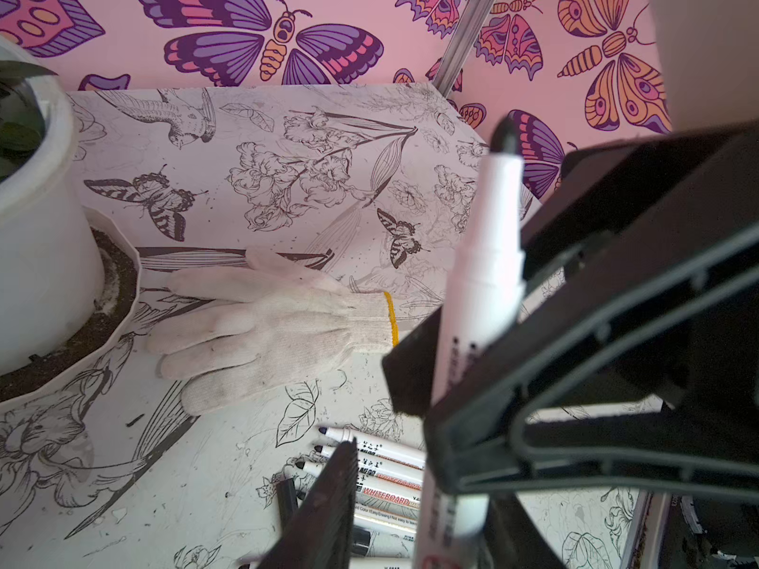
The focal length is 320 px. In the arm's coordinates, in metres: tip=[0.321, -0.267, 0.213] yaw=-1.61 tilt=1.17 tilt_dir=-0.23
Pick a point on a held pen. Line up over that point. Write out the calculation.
Held pen: at (491, 222)
Going straight down, the gripper lands at: (414, 459)
Gap right in the image: about -0.016 m (measured in the arm's xy plane; from this camera angle, the point appears right of the landing spot)
Gap up in the image: about 0.020 m
Image right, in the arm's axes = (cos(yaw), sin(yaw)) = (cos(-1.61), sin(-1.61)) = (-0.039, -0.999)
Image up, in the arm's axes = (-sin(yaw), cos(yaw)) = (0.999, -0.039)
Move = gap right * image right + gap up * image up = -0.016 * (-0.039, -0.999) + 0.020 * (0.999, -0.039) = (0.021, 0.015) m
Target = tip + move = (0.321, -0.267) + (0.021, 0.015) = (0.342, -0.252) m
Distance to move = sqrt(0.021^2 + 0.015^2) = 0.026 m
Lined up before the move (within 0.02 m)? 0.026 >= 0.02, so no
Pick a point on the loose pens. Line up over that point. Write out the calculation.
Loose pens: at (387, 468)
Going straight down, the gripper lands at: (414, 459)
Gap right in the image: about 0.059 m (measured in the arm's xy plane; from this camera angle, the point appears left of the landing spot)
Gap up in the image: about 0.028 m (measured in the arm's xy plane; from this camera angle, the point appears below the landing spot)
Image right, in the arm's axes = (cos(yaw), sin(yaw)) = (cos(-1.61), sin(-1.61)) = (-0.039, -0.999)
Image up, in the arm's axes = (-sin(yaw), cos(yaw)) = (0.999, -0.039)
Move = gap right * image right + gap up * image up = 0.059 * (-0.039, -0.999) + 0.028 * (0.999, -0.039) = (0.026, -0.060) m
Target = tip + move = (0.321, -0.267) + (0.026, -0.060) = (0.347, -0.327) m
Distance to move = sqrt(0.026^2 + (-0.060)^2) = 0.065 m
Lined up before the move (within 0.02 m)? 0.065 >= 0.02, so no
